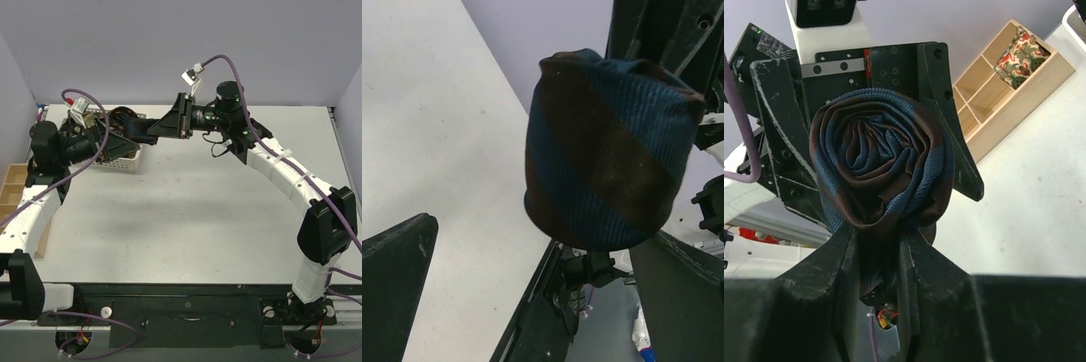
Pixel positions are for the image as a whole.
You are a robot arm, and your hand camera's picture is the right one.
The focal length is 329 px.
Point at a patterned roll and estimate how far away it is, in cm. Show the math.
Location: (1022, 49)
Edge pixels: (1006, 48), (1034, 70)
Size in the image = √((1034 − 1006)² + (70 − 48)²) = 36 px
True size ≈ 5.7 cm
Distance from the camera = focal length × true size / size in the image = 329 × 5.7 / 36 = 52.1 cm
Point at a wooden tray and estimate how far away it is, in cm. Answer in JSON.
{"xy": [991, 83], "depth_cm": 58.1}
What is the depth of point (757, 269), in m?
0.486
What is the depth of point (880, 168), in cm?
14.2
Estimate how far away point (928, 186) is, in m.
0.135
